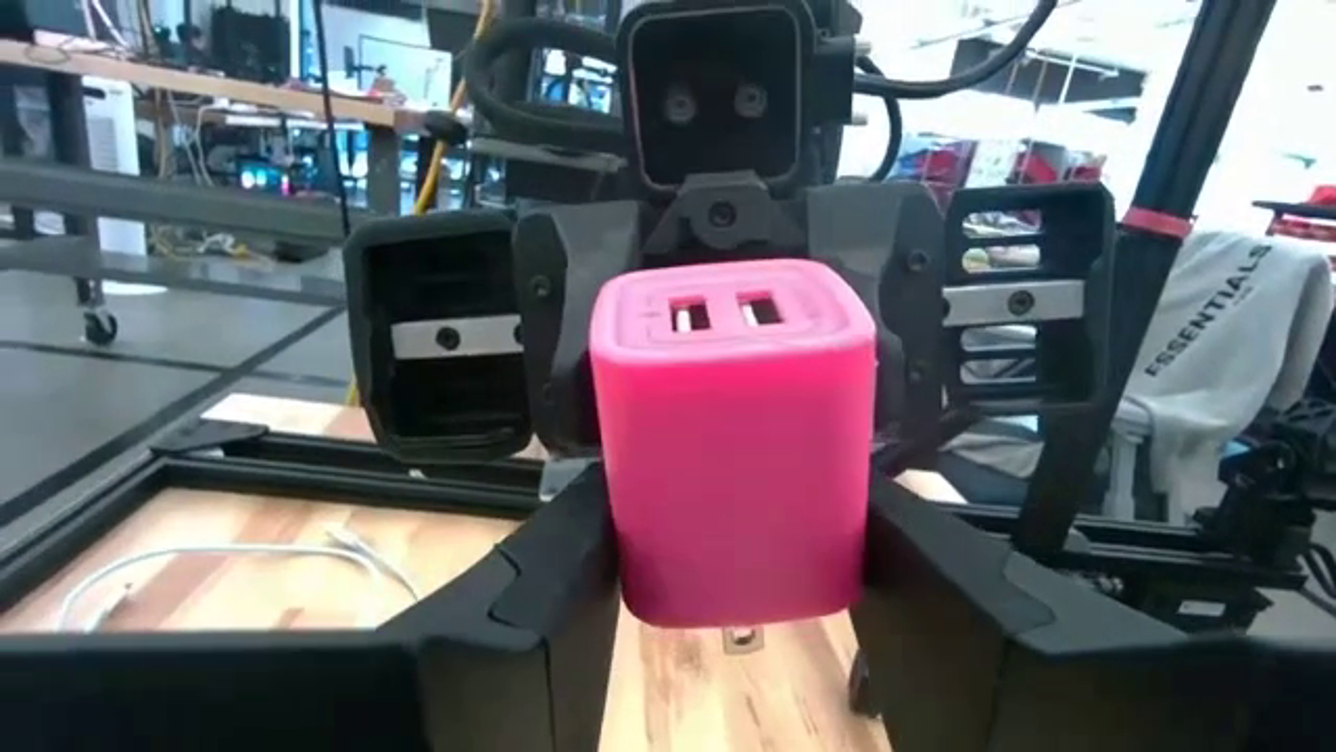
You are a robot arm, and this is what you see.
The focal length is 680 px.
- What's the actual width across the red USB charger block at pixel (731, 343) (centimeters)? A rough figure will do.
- Roughly 3 cm
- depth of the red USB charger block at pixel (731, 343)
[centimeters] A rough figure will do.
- Roughly 8 cm
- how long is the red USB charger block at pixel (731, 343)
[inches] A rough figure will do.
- Roughly 2 in
